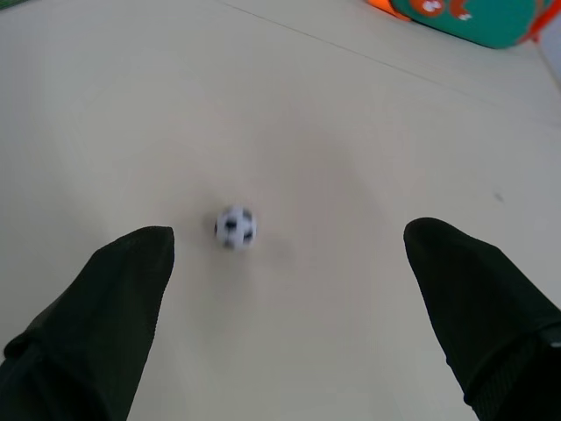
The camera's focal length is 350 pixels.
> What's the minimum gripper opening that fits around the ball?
approximately 24 millimeters
